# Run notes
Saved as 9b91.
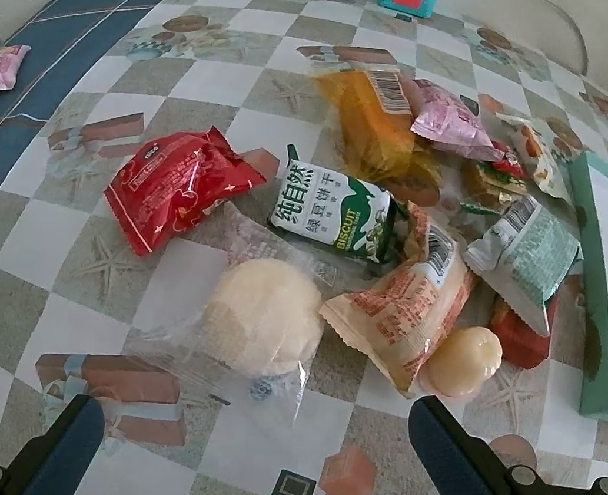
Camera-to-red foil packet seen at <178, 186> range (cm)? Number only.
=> 19.3
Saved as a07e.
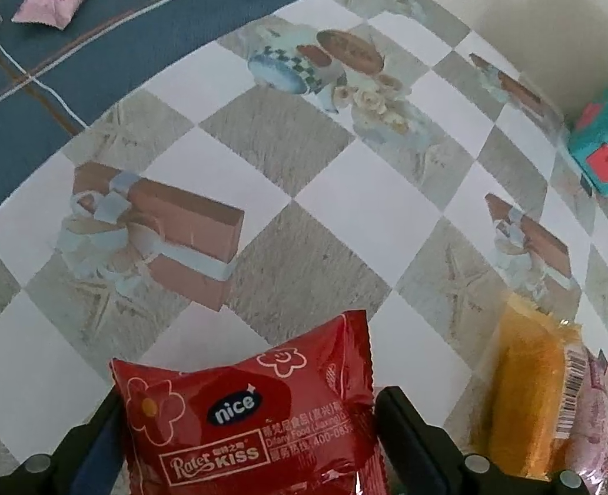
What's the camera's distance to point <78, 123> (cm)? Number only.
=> 16.8
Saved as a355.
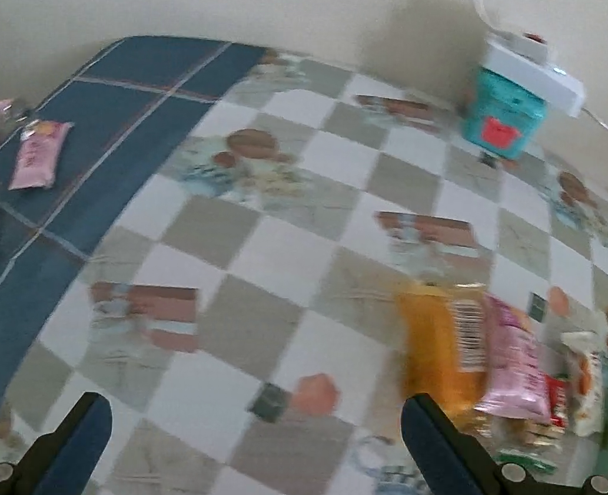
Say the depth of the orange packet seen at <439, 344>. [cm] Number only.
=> 20.9
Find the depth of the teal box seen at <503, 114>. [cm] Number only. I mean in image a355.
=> 32.3
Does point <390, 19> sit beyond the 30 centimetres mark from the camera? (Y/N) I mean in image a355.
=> Y
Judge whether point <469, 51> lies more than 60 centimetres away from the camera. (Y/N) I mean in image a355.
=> N
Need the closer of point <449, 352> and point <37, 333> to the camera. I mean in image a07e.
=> point <37, 333>
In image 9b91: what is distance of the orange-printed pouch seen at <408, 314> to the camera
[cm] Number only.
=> 16.1
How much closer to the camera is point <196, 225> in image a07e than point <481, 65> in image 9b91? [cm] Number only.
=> 17.9
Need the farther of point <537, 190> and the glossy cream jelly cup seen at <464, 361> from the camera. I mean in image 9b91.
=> point <537, 190>
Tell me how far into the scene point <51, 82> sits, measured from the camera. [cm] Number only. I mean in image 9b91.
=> 29.3
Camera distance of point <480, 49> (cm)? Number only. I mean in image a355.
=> 34.2
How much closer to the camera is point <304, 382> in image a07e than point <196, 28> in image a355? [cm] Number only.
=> 37.6
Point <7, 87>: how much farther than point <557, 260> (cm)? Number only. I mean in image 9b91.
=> 11.0
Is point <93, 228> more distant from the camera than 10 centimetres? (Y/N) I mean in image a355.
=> Y
